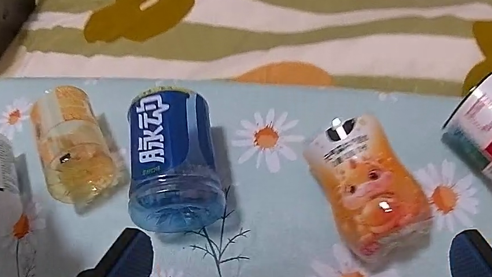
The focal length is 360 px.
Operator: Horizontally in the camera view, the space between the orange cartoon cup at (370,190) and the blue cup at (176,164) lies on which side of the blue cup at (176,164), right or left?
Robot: Right.
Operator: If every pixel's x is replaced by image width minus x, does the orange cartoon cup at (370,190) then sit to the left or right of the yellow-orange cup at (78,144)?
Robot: Left.
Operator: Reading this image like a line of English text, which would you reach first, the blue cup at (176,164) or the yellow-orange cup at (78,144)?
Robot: The yellow-orange cup.
